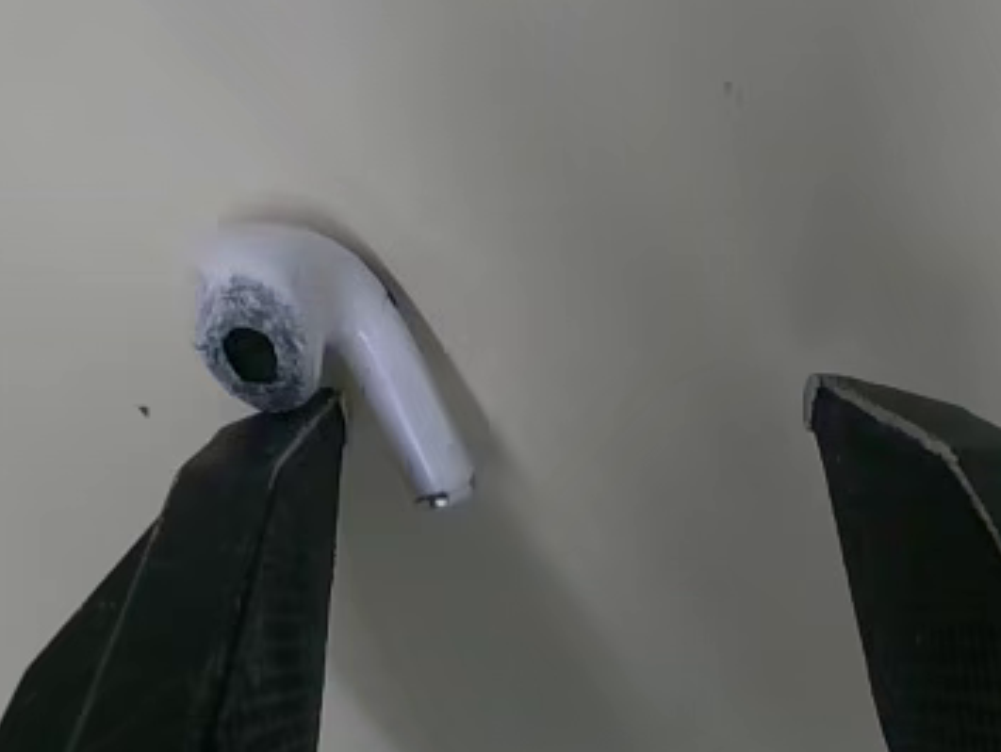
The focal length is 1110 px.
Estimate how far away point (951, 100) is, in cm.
9.8
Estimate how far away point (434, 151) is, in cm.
9.8
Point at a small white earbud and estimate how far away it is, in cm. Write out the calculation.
Pixel: (312, 351)
Endpoints: (198, 270), (446, 407)
Size in the image = √((446 − 198)² + (407 − 270)²) = 283 px
True size ≈ 2.6 cm
Distance = focal length × true size / size in the image = 1110 × 2.6 / 283 = 10.2 cm
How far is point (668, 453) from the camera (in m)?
0.108
